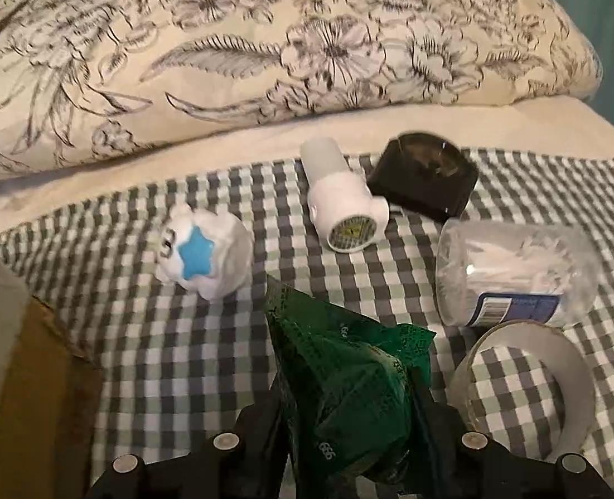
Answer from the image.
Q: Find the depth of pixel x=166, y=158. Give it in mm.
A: Approx. 327 mm
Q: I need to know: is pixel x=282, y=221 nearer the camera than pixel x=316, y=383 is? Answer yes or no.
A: No
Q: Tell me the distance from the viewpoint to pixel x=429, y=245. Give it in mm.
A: Approx. 228 mm
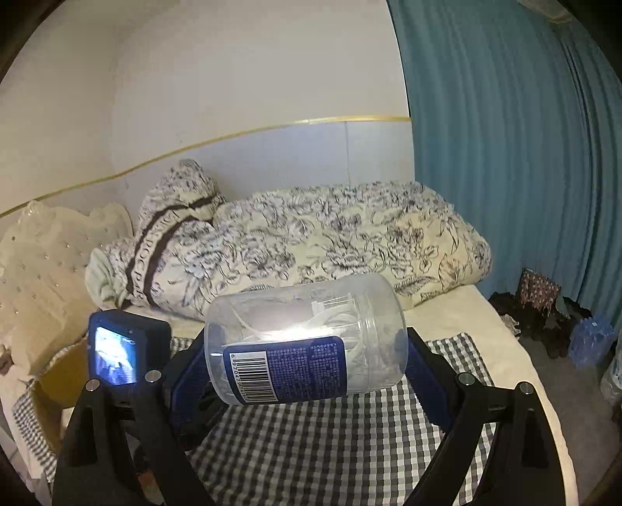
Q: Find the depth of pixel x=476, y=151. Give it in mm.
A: Approx. 982 mm
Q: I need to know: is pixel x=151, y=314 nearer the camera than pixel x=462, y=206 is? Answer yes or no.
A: Yes
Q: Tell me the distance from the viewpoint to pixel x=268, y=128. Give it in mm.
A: Approx. 1107 mm
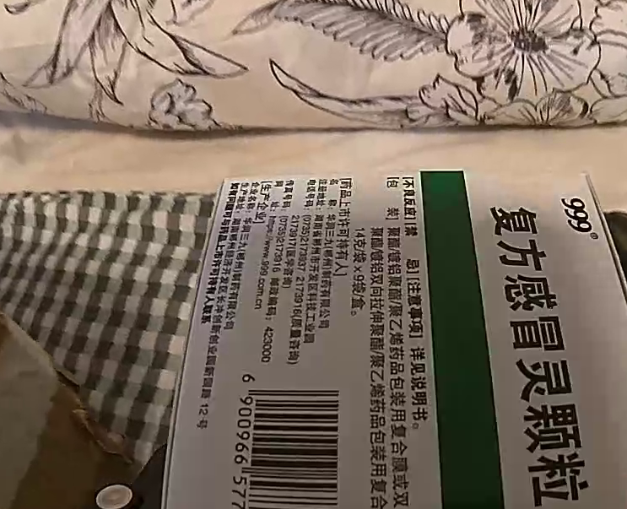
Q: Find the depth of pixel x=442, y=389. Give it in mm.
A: Approx. 73 mm
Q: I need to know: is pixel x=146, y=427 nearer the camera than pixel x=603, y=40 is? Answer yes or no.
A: Yes
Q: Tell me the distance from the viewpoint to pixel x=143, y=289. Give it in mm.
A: Approx. 294 mm
